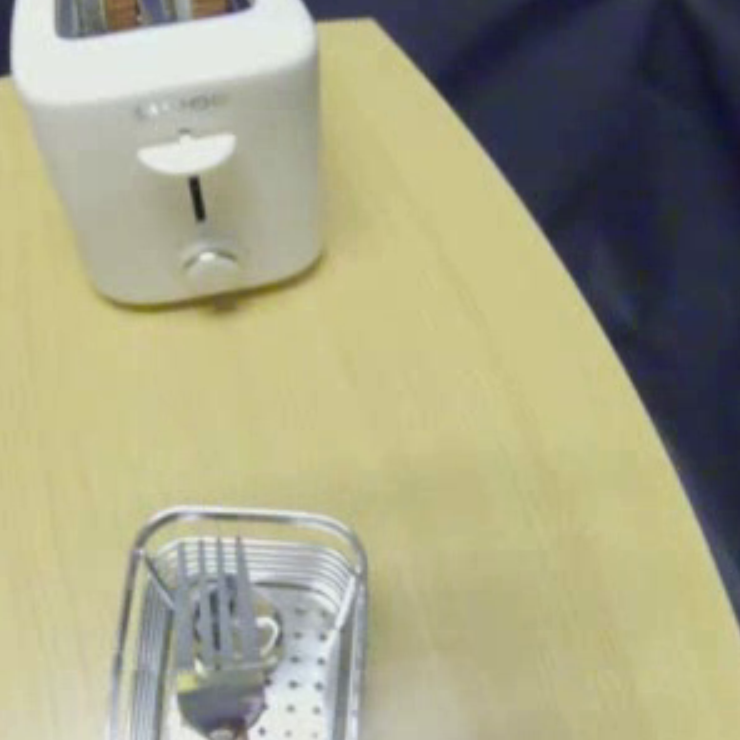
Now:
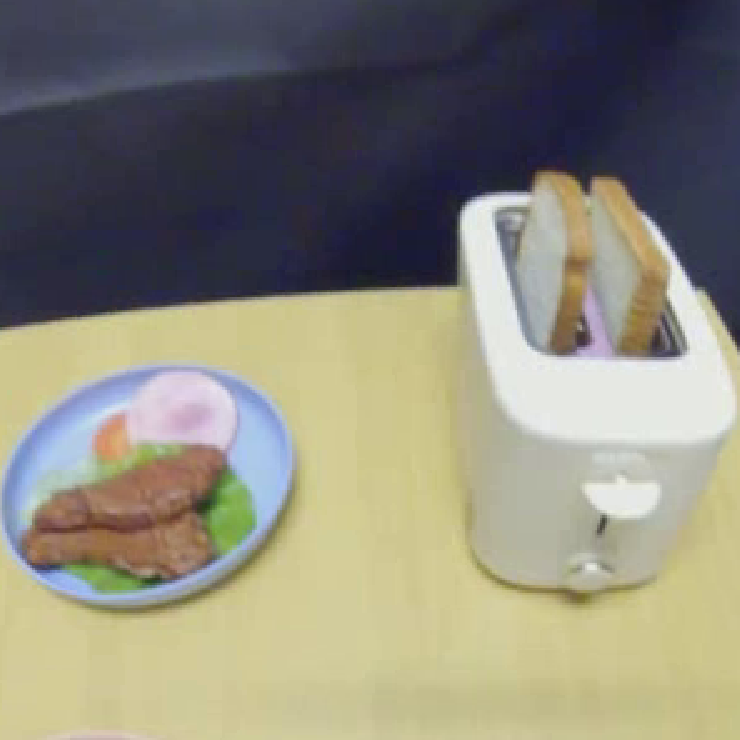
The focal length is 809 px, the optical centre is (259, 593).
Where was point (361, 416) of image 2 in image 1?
out of view
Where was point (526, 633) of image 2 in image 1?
[161, 357]
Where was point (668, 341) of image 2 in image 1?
[234, 1]
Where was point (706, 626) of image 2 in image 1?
[385, 321]
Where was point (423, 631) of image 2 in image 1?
[38, 381]
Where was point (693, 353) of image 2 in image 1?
[261, 6]
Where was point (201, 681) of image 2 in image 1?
out of view
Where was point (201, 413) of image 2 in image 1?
out of view
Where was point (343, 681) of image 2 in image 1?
out of view
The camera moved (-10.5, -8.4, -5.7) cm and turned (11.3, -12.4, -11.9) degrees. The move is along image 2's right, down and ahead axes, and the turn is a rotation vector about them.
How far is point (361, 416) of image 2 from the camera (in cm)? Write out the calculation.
In image 1: out of view, so can't triangulate
Depth: about 58.9 cm
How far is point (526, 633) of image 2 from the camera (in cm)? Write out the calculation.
In image 1: (161, 357)
Lens distortion: too large to triangulate
Depth: about 47.2 cm
